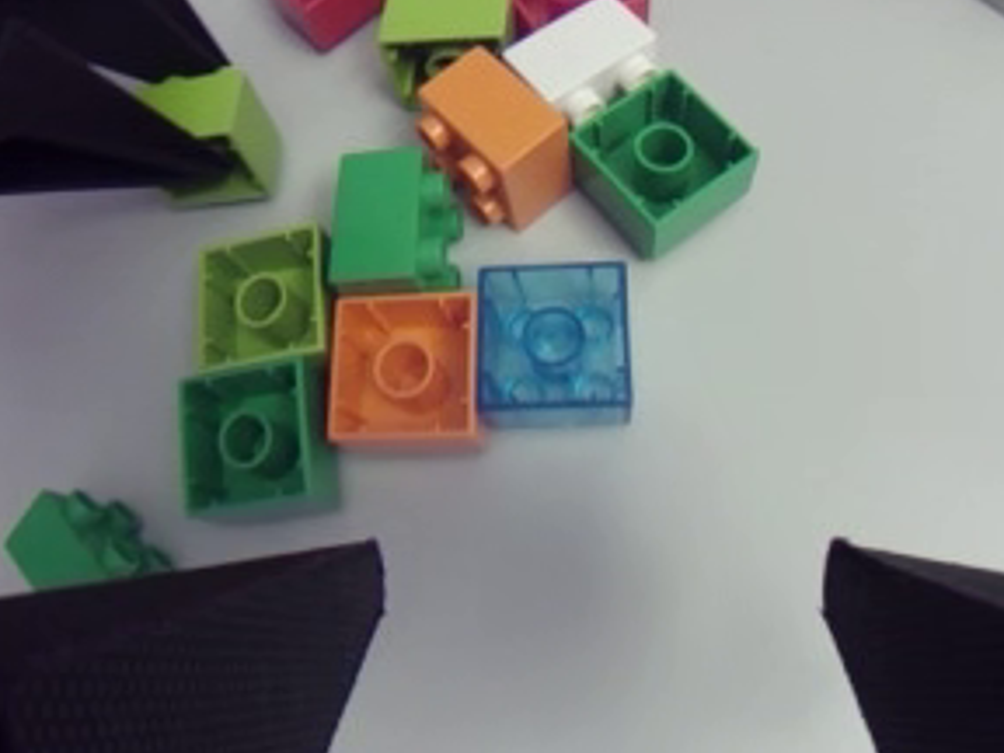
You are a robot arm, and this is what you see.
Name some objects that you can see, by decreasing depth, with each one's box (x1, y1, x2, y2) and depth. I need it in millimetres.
1. green toy brick: [572, 70, 760, 258]; 186 mm
2. green toy brick: [195, 227, 328, 370]; 174 mm
3. orange toy brick: [328, 293, 481, 450]; 169 mm
4. orange toy brick: [418, 49, 572, 230]; 167 mm
5. green toy brick: [178, 359, 338, 516]; 165 mm
6. blue transparent toy brick: [478, 261, 631, 429]; 165 mm
7. green toy brick: [328, 146, 464, 293]; 162 mm
8. green toy brick: [3, 492, 171, 589]; 141 mm

